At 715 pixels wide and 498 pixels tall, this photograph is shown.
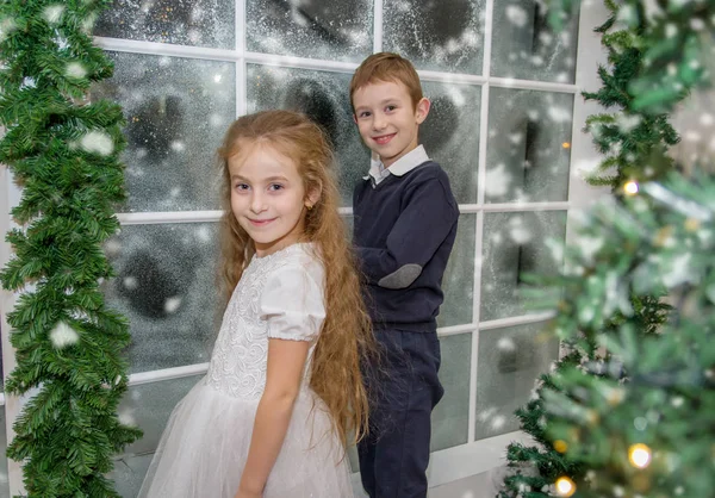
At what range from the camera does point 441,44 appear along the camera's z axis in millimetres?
1789

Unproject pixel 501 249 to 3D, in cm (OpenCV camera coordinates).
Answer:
(49, 0, 202)

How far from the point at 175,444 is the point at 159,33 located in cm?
93

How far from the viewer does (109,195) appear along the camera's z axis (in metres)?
1.15

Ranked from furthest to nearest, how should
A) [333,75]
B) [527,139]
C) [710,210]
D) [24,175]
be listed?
[527,139], [333,75], [24,175], [710,210]

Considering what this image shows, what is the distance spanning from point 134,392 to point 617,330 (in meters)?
1.33

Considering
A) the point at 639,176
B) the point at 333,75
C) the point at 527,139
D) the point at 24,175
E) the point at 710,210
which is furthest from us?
the point at 527,139

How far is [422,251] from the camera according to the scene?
1.35 meters

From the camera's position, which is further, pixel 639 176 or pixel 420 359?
pixel 420 359

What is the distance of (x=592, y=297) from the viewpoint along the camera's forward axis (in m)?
0.54

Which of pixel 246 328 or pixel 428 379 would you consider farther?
pixel 428 379

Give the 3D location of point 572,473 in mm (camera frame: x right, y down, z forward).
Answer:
(579, 605, 1585)

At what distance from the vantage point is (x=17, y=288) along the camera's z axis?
1.17 metres

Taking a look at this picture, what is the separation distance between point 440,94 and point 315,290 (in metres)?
0.95

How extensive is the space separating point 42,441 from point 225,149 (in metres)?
0.68

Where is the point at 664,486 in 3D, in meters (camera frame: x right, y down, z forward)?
(0.25, 0.20, 0.49)

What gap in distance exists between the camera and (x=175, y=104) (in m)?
1.42

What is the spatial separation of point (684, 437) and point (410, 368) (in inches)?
38.8

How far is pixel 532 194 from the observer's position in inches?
80.8

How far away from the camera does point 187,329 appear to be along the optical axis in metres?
1.51

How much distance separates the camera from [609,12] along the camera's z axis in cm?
201

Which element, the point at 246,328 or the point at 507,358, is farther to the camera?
the point at 507,358
